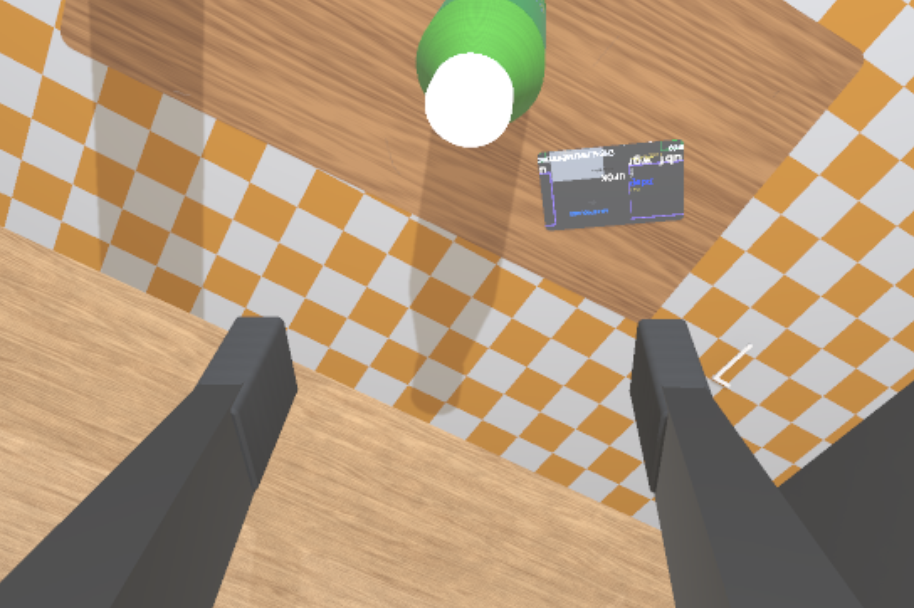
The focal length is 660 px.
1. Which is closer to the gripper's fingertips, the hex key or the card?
The card
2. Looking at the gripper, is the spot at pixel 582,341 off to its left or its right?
Right
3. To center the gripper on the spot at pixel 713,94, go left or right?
Right
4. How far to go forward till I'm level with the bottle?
13.7 centimetres
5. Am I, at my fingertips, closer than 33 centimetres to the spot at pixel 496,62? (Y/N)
Y
